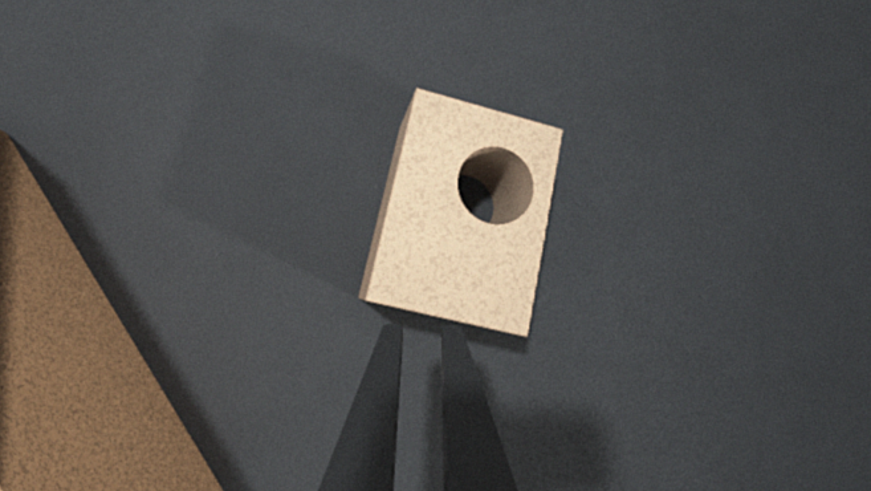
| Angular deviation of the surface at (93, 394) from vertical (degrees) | 0 |
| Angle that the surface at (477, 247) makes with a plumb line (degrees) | 90 |
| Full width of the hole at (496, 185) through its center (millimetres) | 31 |
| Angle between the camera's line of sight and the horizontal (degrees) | 78 |
